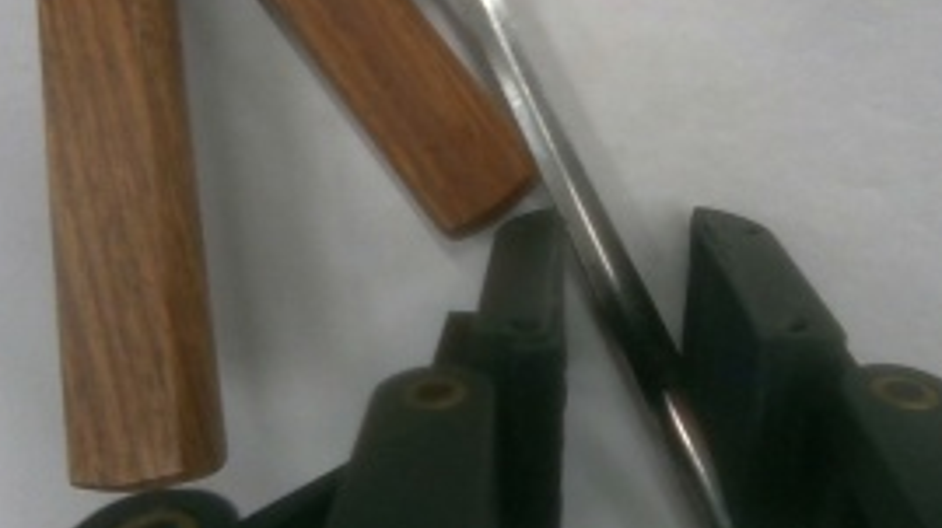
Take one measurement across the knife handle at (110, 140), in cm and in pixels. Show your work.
Actual size ≈ 1.5 cm
Endpoints: (51, 145), (187, 135)
Apparent size = √((187 - 51)² + (145 - 135)²) = 136 px
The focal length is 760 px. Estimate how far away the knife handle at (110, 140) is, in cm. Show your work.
Distance from the camera = focal length · actual size / apparent size = 760 · 1.5 / 136 = 8.4 cm
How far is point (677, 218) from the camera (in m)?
0.111
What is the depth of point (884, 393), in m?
0.068
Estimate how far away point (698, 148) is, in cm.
11.0
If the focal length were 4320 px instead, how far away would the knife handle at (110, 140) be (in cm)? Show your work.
Distance from the camera = focal length · actual size / apparent size = 4320 · 1.5 / 136 = 47.6 cm
